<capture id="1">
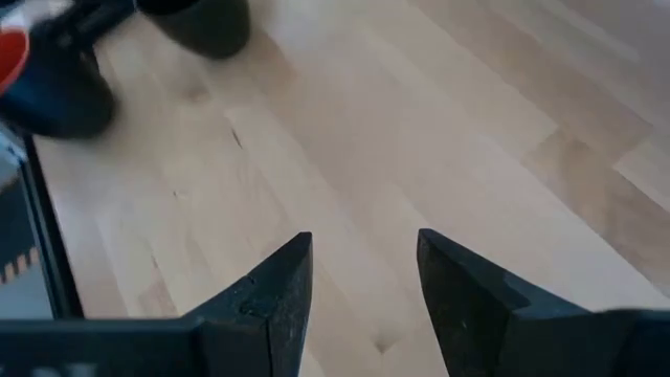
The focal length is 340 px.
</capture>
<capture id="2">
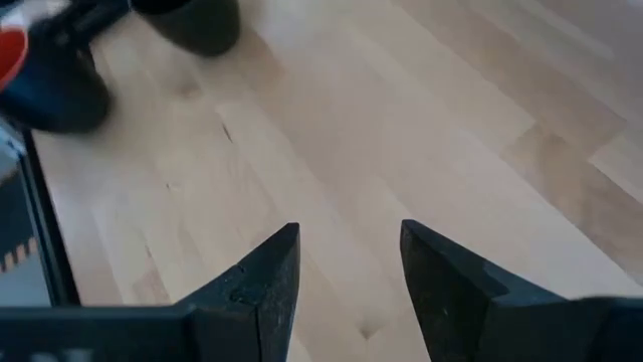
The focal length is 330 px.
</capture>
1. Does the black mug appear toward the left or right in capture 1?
left
